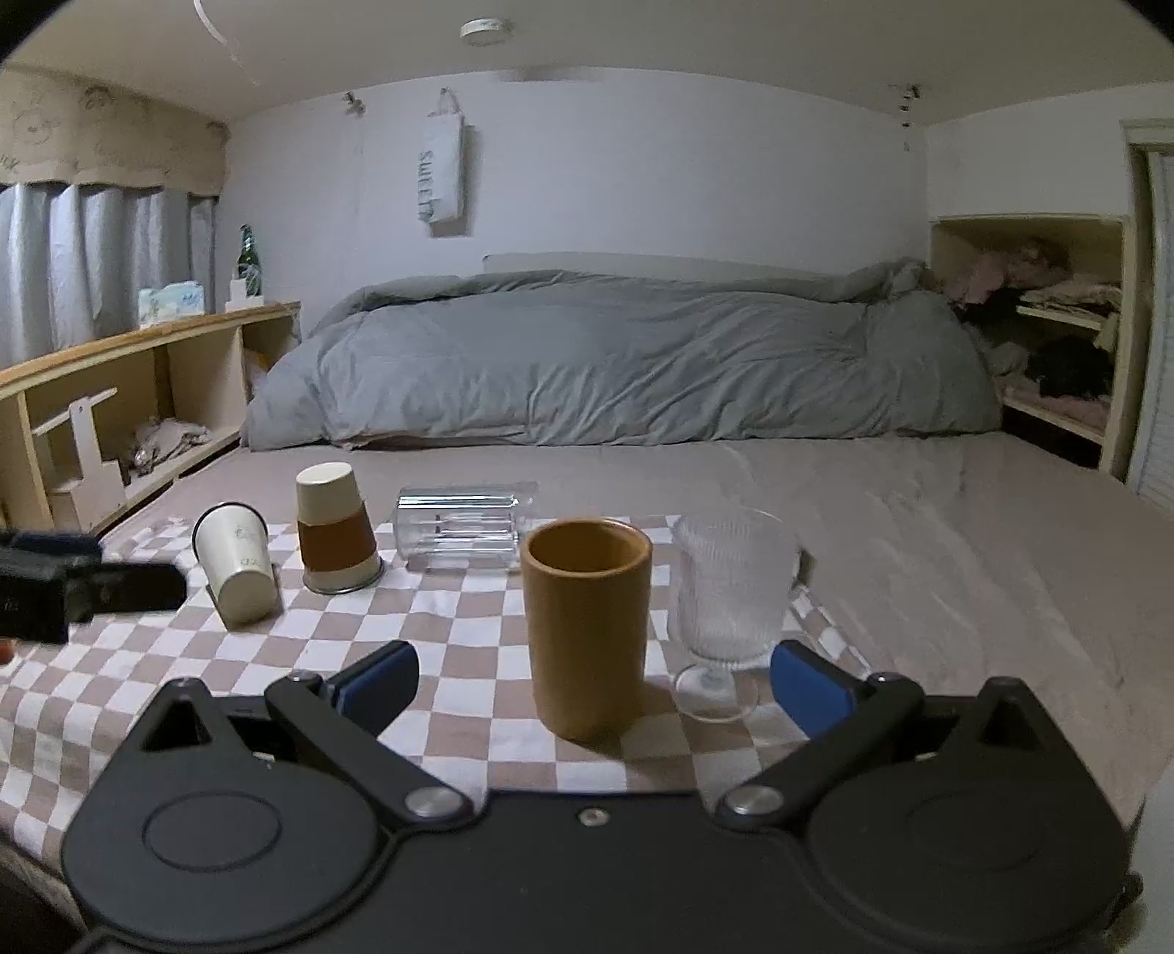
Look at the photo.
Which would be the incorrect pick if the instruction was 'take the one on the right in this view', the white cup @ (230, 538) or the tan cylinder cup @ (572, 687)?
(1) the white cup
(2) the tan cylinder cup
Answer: 1
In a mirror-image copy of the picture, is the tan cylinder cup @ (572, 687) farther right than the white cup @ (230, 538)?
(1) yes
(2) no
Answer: 2
